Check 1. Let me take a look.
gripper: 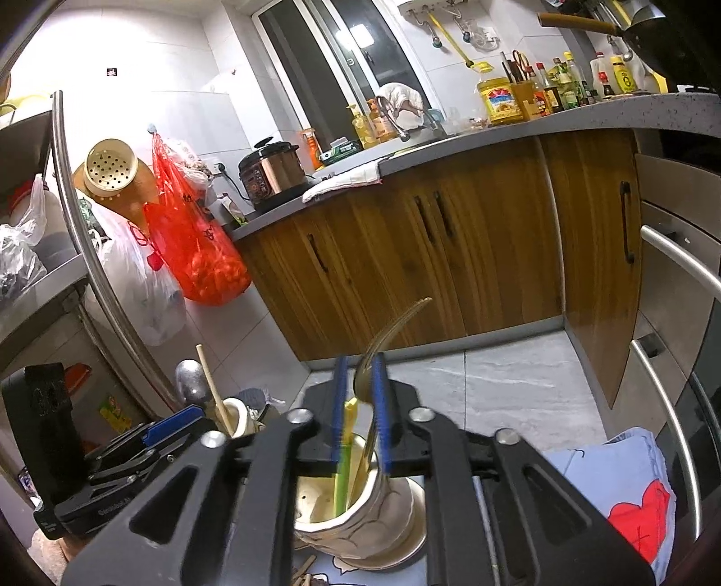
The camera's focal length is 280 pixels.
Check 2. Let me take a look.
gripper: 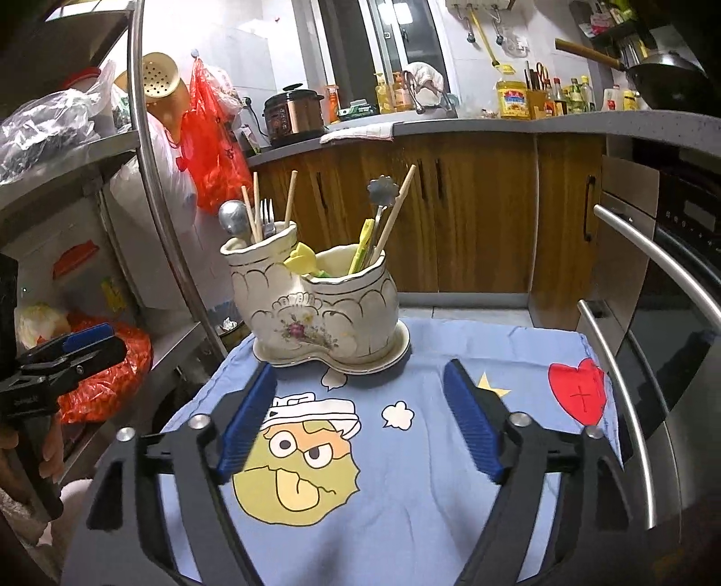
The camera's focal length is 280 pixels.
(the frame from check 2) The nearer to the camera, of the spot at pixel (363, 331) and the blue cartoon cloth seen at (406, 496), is the blue cartoon cloth seen at (406, 496).
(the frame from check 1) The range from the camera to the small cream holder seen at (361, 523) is 0.12 m.
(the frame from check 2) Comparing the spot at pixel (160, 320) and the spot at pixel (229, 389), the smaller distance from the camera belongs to the spot at pixel (229, 389).
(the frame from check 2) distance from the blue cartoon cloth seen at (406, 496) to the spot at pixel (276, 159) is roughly 1.18 m
